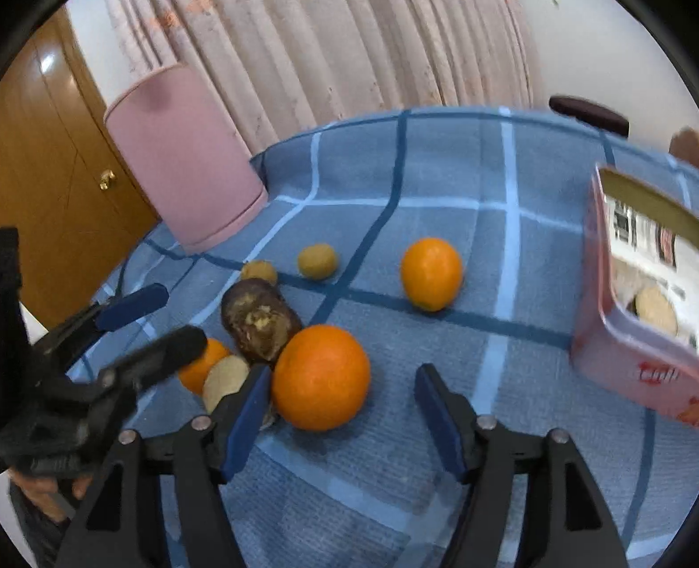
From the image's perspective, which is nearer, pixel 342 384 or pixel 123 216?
pixel 342 384

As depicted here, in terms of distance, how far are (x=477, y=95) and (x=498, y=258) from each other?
5.226 ft

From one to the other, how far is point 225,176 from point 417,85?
1.137m

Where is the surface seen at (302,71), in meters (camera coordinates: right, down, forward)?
(-0.163, -0.785, 0.762)

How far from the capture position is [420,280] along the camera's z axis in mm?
135

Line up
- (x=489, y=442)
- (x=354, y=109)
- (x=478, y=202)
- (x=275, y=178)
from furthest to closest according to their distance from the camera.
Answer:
(x=354, y=109) → (x=275, y=178) → (x=478, y=202) → (x=489, y=442)

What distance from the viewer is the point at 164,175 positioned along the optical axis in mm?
228

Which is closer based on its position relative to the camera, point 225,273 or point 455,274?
point 455,274

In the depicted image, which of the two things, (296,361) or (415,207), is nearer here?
(296,361)

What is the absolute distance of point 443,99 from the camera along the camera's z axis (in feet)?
3.394

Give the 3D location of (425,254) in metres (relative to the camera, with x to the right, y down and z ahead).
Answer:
(0.039, -0.015, 0.137)

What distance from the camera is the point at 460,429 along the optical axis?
0.068m

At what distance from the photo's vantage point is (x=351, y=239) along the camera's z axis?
0.696 ft

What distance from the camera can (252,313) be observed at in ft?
0.449

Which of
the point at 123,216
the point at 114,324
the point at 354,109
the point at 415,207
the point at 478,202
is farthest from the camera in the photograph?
the point at 354,109

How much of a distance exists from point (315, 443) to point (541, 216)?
8.41 inches

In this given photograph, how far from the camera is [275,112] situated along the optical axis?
802 millimetres

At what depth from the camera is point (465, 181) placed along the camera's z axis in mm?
206

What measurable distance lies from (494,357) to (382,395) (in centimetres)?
5.7

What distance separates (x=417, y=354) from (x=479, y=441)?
66 mm

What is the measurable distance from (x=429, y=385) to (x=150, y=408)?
19.5 cm

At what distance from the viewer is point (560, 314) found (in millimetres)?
116

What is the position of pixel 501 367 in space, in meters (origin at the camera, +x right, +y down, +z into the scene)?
(0.072, 0.038, 0.109)
